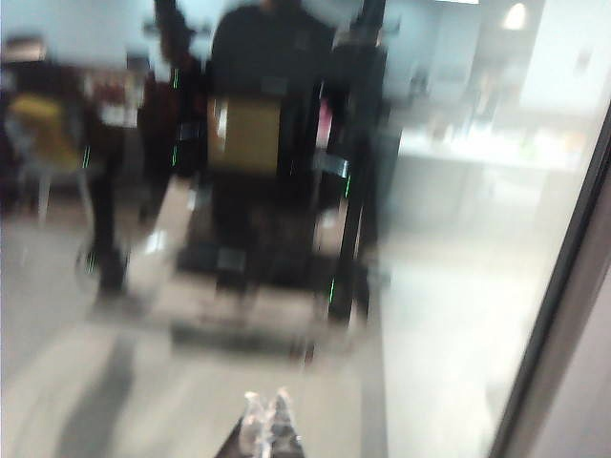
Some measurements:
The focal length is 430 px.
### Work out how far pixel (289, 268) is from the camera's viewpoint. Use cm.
127.3 centimeters, roughly.

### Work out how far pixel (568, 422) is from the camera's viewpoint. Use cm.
38.2 centimeters, roughly.

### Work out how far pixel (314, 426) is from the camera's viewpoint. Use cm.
85.5 centimeters, roughly.

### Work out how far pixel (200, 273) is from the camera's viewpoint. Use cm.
128.2 centimeters, roughly.

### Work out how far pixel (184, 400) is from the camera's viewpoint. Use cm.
89.0 centimeters, roughly.

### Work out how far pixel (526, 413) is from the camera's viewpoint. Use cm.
41.2 centimeters, roughly.

